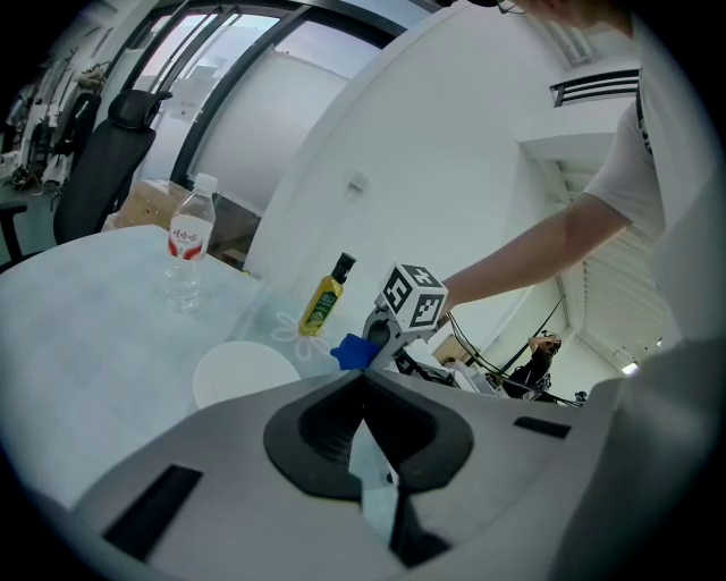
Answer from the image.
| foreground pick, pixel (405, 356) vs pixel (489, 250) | pixel (405, 356) |
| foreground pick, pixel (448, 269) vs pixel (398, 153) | pixel (398, 153) |
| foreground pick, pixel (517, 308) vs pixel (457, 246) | pixel (457, 246) |
